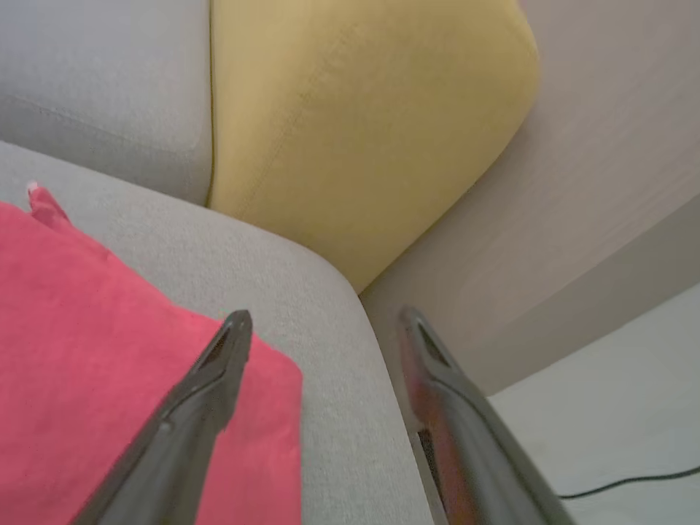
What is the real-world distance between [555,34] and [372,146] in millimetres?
325

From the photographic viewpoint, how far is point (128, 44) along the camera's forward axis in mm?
505

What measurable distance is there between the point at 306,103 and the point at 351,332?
0.248 metres

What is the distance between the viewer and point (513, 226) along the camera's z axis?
509mm

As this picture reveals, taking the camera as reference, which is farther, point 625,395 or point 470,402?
point 625,395

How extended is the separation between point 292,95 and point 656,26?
43.3 cm

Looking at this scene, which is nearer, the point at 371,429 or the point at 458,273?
the point at 371,429

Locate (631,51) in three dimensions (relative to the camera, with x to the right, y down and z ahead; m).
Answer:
(0.335, -0.252, 0.463)

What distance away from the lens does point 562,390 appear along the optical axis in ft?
1.615

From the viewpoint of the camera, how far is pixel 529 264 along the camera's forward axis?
1.586 feet

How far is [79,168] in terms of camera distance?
308 millimetres

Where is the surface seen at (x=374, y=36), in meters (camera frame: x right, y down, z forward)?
(0.022, -0.217, 0.363)

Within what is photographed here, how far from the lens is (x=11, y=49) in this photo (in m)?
0.356

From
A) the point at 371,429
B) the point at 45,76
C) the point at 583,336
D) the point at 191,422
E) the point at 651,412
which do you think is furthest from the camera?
the point at 583,336

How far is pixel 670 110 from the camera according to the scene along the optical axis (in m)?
0.420

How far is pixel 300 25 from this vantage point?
38.2 centimetres

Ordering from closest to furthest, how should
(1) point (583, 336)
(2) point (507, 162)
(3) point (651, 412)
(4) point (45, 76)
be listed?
1. (4) point (45, 76)
2. (3) point (651, 412)
3. (1) point (583, 336)
4. (2) point (507, 162)

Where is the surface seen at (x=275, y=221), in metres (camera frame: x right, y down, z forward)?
(-0.099, -0.055, 0.478)

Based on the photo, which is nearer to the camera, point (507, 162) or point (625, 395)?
point (625, 395)

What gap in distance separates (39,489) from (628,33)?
676 mm

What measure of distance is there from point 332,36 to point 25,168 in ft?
0.973

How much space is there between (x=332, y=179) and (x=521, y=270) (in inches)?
10.68

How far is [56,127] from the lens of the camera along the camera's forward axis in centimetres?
36.4
